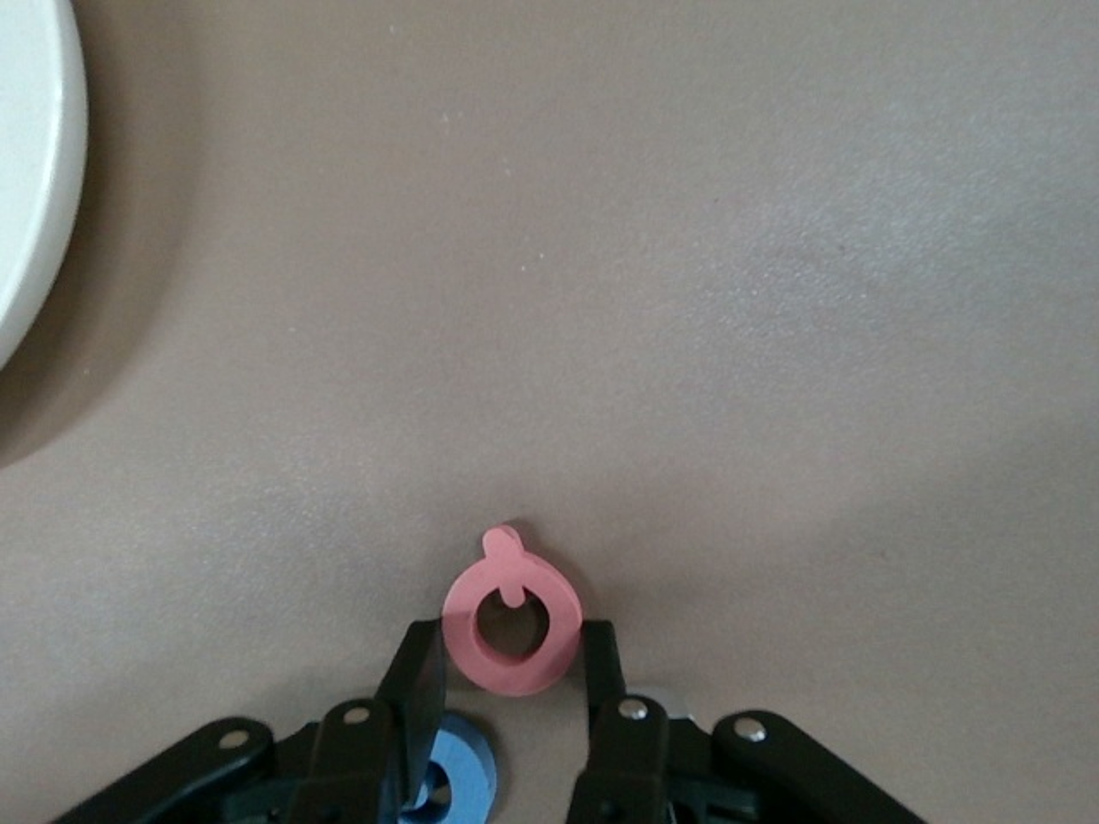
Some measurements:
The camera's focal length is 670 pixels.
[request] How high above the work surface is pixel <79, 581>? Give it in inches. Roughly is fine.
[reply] 0 in
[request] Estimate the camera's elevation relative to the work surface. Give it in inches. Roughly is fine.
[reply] 6 in
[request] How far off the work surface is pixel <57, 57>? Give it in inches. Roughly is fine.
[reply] 1 in
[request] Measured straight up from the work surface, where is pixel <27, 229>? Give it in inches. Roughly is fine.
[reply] 1 in
